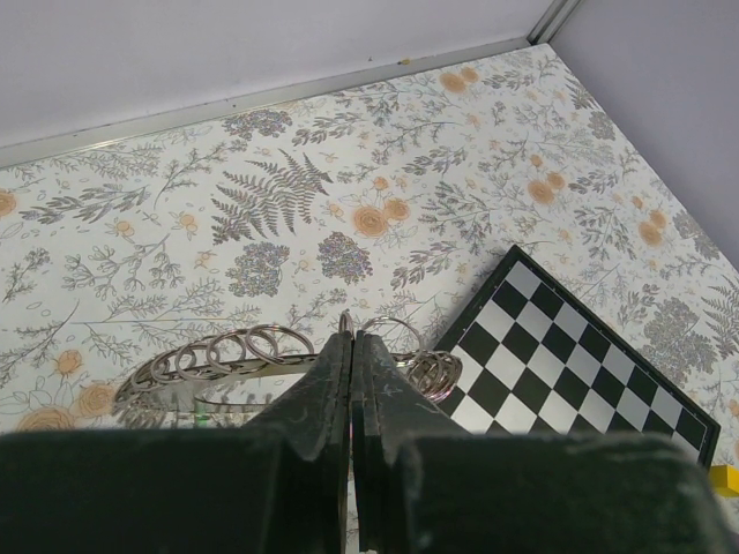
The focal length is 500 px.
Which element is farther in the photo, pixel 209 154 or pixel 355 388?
pixel 209 154

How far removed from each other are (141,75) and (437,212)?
34.8 centimetres

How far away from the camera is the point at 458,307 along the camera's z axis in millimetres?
546

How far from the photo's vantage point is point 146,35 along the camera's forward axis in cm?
45.4

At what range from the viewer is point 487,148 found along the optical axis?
67.6 cm

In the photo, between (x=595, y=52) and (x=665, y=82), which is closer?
(x=665, y=82)

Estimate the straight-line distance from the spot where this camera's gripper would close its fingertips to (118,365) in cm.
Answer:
33.5

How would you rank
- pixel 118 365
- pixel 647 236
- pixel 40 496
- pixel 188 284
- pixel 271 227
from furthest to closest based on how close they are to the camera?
pixel 647 236 → pixel 271 227 → pixel 188 284 → pixel 118 365 → pixel 40 496

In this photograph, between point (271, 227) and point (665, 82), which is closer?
point (271, 227)

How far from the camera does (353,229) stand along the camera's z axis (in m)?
0.546

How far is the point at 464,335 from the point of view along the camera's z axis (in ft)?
1.668

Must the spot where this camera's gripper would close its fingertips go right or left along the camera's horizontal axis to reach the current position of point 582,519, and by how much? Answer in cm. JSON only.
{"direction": "right", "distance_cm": 1.6}

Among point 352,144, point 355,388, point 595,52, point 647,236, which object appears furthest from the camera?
point 595,52

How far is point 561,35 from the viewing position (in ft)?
2.759

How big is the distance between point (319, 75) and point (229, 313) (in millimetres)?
349

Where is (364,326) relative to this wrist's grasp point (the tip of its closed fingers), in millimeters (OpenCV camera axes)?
(-2, 29, 348)

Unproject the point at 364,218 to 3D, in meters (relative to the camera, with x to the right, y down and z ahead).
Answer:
(-0.006, -0.065, 0.557)

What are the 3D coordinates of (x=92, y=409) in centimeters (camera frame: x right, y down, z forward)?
(-22.0, 10.5, 38.9)

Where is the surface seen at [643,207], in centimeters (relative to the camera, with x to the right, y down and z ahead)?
(40.4, -10.3, 73.1)

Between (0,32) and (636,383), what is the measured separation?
2.249 feet

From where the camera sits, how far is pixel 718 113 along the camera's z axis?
70.6 centimetres

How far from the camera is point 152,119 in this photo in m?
0.528

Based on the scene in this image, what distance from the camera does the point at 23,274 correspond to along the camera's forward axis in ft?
1.364

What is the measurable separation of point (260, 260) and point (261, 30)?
0.811 ft

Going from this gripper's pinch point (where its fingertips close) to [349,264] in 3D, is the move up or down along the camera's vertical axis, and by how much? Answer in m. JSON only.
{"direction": "up", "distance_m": 0.033}

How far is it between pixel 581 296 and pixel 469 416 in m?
0.245

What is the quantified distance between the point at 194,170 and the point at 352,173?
17.6 centimetres
